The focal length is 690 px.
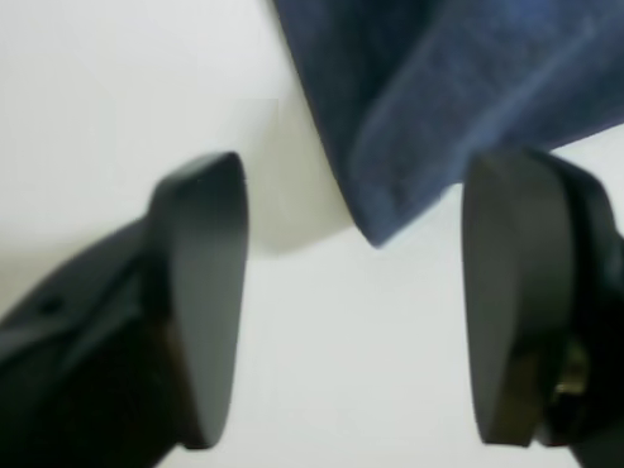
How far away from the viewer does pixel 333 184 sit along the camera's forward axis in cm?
20.5

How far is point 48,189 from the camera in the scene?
0.781ft

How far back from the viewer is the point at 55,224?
0.789 feet

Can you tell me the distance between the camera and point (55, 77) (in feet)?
0.745

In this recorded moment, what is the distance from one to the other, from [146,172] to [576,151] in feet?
0.431

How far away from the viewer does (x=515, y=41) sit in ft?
0.514

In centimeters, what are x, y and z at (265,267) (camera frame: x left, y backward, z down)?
(1.4, -21.9, 1.1)

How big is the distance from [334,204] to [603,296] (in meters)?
0.130

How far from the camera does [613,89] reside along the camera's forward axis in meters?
0.171

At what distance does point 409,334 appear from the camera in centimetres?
20.9

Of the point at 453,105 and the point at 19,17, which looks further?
the point at 19,17

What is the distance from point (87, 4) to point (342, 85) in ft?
0.281

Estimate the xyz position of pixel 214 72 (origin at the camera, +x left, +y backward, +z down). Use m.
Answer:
(0.028, -0.209, -0.048)

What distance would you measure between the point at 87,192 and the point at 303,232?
0.075 meters

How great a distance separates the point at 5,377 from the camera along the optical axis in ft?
0.230

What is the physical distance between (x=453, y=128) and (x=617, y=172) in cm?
5.2

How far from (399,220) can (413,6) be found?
5.7 cm

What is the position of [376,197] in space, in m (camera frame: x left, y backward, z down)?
(-0.018, -0.183, -0.010)

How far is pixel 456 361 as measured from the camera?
8.13 inches
